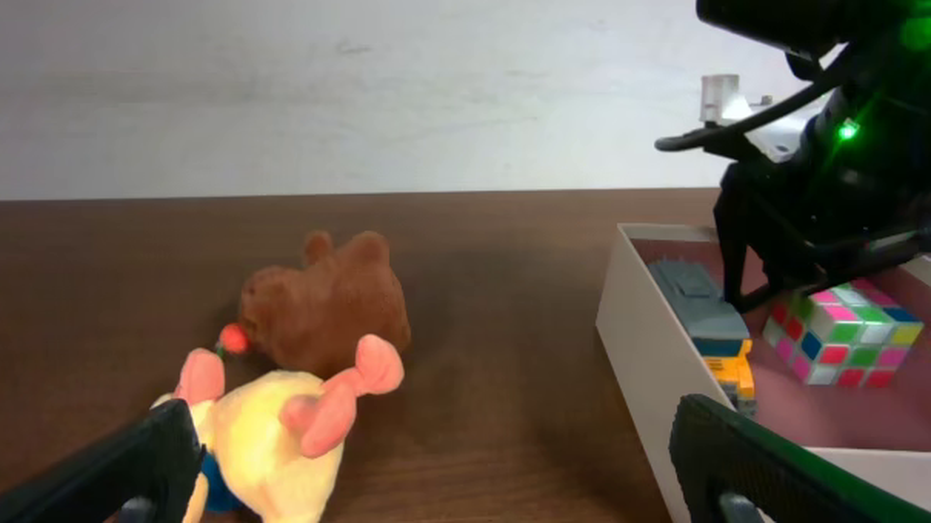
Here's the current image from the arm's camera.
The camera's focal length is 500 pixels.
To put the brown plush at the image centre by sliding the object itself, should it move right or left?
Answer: Right
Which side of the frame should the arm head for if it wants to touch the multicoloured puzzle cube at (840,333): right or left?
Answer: Right
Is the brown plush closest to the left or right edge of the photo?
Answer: Left
